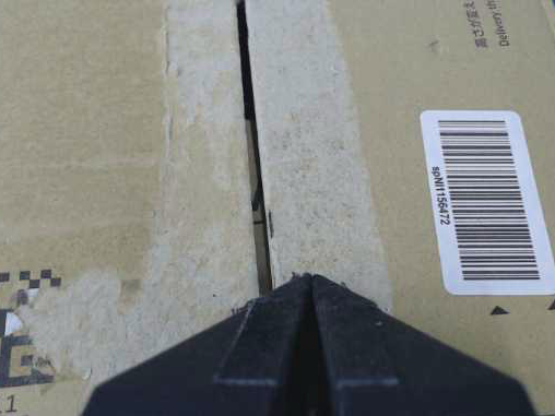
Would a 6 cm slot accommodate the white barcode label at pixel [494, 242] widthwise? Answer yes or no.

Yes

